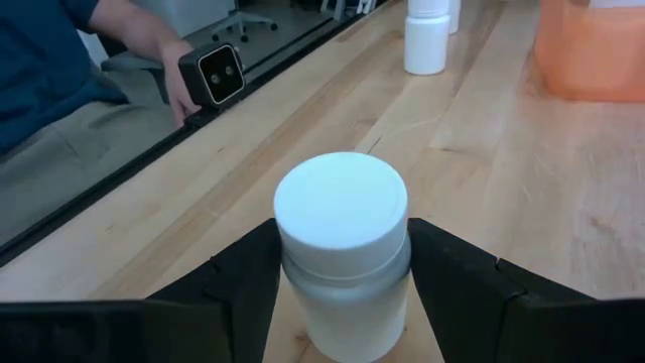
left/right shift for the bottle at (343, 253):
left: 0.004 m
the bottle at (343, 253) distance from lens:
0.089 m
